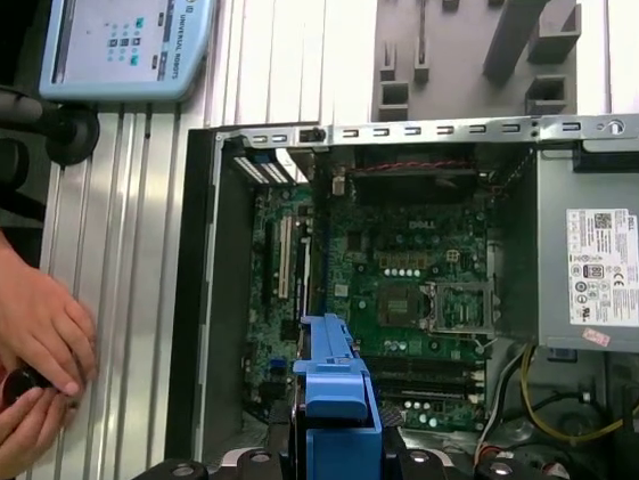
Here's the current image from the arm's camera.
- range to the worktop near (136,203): 55.3 cm
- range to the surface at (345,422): 12.9 cm
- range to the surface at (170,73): 53.0 cm
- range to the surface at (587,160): 31.0 cm
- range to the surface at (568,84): 47.7 cm
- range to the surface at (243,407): 46.7 cm
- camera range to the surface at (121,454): 50.7 cm
